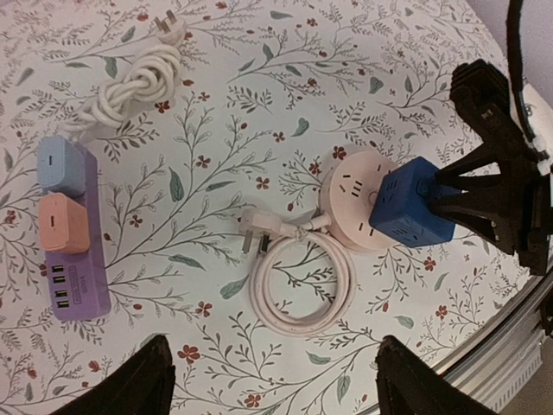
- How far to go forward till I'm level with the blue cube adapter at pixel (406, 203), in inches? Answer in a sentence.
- The blue cube adapter at pixel (406, 203) lies ahead of the gripper tips, along the gripper axis, by 5 inches.
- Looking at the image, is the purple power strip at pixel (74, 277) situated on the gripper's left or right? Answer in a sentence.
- From the hand's current position, the purple power strip at pixel (74, 277) is to the left.
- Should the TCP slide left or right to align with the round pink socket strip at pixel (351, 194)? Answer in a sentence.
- Compared with the jaws, the round pink socket strip at pixel (351, 194) is off to the right.
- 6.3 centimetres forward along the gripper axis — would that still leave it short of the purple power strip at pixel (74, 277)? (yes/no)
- yes
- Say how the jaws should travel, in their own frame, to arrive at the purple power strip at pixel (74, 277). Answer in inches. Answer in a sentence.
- Using the gripper's own axes, the move from the fingertips to the purple power strip at pixel (74, 277) is 7 inches to the left, 2 inches down and 4 inches forward.
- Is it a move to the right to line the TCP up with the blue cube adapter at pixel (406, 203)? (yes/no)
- yes
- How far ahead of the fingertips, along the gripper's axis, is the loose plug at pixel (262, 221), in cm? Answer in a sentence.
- The gripper's remaining advance to be level with the loose plug at pixel (262, 221) is 15 centimetres.
